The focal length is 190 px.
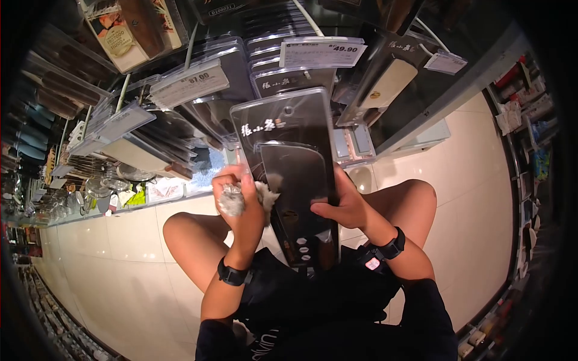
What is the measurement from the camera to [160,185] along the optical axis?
0.70m

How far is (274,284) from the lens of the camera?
375mm

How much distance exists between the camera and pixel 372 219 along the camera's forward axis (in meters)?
0.27

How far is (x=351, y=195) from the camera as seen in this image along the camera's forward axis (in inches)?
10.66

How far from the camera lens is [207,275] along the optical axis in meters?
0.34

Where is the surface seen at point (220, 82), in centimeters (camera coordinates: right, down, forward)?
(-6.4, -10.3, 16.8)

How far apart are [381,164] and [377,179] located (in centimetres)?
8.0

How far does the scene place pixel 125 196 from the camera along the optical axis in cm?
66.4

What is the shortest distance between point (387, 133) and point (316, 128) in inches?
26.16

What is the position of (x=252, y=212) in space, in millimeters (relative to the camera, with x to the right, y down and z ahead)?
(-40, 46, 255)

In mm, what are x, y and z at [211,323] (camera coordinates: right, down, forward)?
(-135, 278, 261)

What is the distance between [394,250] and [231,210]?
0.29m

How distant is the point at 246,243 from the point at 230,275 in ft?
0.24

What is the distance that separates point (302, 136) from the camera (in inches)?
9.23

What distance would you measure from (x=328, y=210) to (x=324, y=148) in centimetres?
9.3

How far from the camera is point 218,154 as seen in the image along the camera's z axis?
711 mm

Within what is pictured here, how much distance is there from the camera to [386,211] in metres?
0.40
